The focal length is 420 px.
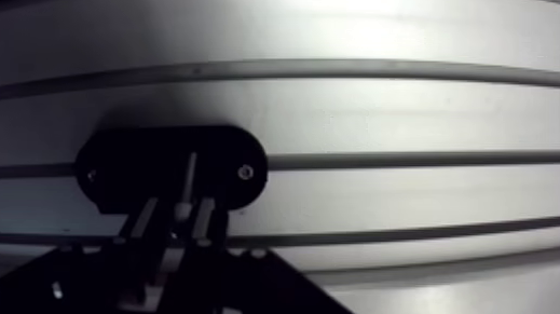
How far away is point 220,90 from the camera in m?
0.200

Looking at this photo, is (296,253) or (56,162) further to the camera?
(296,253)

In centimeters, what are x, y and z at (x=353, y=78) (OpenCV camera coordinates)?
(3.7, -3.9, 20.2)

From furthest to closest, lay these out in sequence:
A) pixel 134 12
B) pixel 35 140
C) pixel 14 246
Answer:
1. pixel 14 246
2. pixel 35 140
3. pixel 134 12

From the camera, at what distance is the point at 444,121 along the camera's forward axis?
212 millimetres

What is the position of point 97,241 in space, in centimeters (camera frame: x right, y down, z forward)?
(-11.3, 5.2, 23.5)

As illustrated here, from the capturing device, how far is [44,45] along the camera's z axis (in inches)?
7.29

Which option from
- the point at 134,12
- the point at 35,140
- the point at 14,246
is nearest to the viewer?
the point at 134,12

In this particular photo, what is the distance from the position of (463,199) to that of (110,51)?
0.214m

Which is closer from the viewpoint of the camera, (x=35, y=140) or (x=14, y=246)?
(x=35, y=140)

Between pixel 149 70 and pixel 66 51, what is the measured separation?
0.152 feet

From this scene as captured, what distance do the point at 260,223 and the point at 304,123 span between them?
0.209 feet

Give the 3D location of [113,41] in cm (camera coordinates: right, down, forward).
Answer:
(-8.1, -5.8, 18.8)

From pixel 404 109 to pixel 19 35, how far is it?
0.208m

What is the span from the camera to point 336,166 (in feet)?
0.733

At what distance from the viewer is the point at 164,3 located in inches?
7.17

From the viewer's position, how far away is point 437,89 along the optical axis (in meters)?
0.205

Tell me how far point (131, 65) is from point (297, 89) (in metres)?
0.083

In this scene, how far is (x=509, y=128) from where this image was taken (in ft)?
0.705

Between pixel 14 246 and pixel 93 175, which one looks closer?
pixel 93 175

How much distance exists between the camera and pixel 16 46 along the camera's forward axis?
18.4 centimetres

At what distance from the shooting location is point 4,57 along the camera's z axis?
0.185m

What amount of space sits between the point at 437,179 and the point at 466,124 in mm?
36
